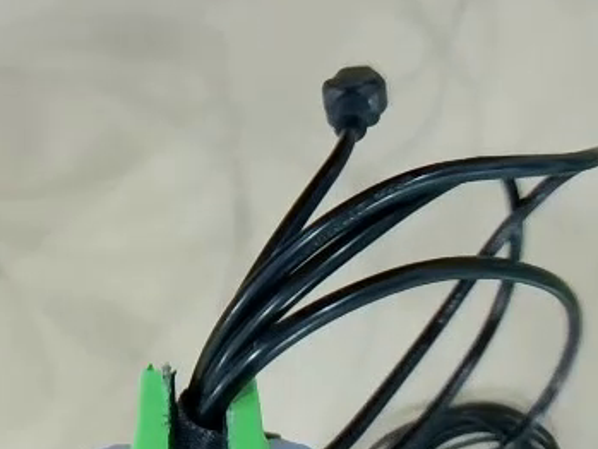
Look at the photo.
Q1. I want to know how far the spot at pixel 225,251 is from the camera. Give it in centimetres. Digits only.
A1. 35.3

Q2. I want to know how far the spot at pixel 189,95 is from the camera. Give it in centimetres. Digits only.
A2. 33.8

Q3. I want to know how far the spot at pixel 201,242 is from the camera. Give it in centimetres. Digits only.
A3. 35.1

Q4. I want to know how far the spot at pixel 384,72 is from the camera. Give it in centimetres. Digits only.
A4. 34.4

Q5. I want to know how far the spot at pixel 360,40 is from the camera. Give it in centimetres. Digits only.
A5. 34.0

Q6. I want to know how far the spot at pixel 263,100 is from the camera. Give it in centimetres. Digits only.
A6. 34.1

